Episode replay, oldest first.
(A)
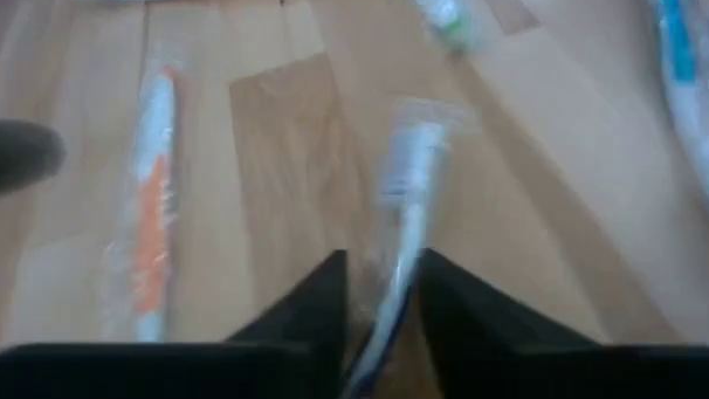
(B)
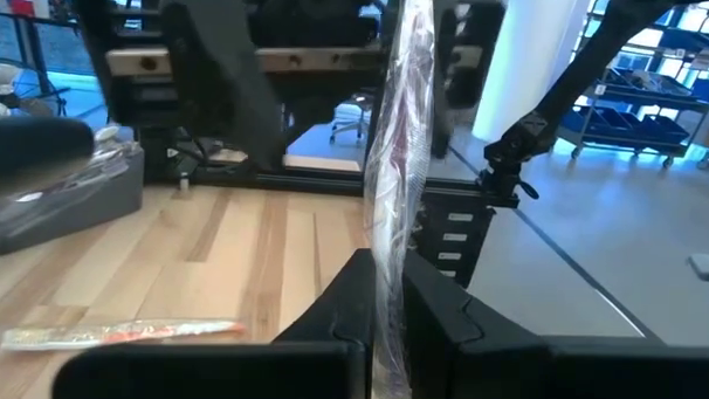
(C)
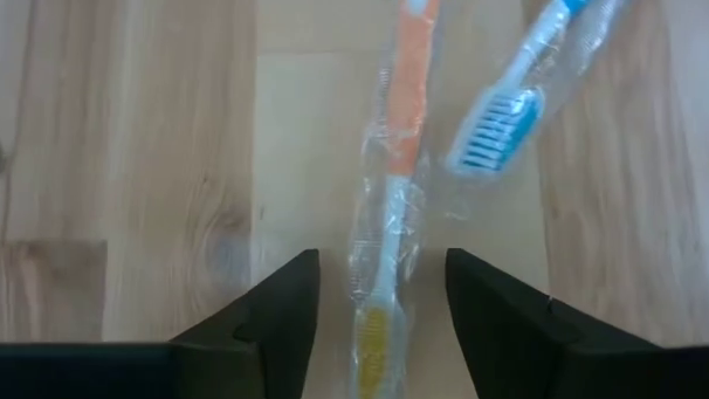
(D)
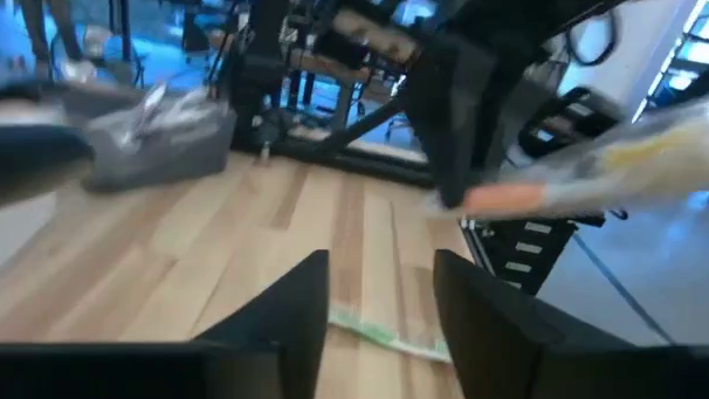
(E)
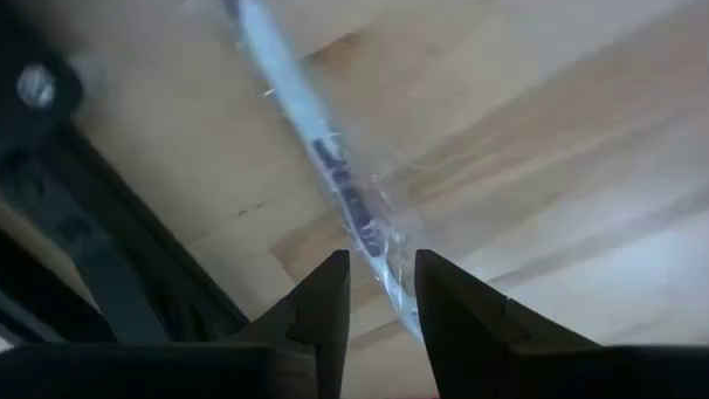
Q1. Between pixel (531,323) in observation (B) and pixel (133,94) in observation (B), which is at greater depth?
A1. The more distant is pixel (531,323) in observation (B).

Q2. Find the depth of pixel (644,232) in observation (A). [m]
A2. About 0.10 m from the camera.

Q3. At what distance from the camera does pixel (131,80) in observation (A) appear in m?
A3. Roughly 0.17 m from the viewpoint.

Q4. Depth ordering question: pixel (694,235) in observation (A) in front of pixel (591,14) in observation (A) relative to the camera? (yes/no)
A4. Yes

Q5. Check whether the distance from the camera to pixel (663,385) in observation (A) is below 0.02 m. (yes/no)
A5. No

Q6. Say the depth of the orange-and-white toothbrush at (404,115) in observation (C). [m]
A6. The camera is 0.10 m from the orange-and-white toothbrush at (404,115) in observation (C).

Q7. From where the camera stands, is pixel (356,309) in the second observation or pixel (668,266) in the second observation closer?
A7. Pixel (356,309) in the second observation is in front.

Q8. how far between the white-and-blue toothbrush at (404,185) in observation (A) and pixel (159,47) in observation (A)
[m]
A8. Just about 0.14 m.

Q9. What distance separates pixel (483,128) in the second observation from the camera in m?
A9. That's 4.14 m.

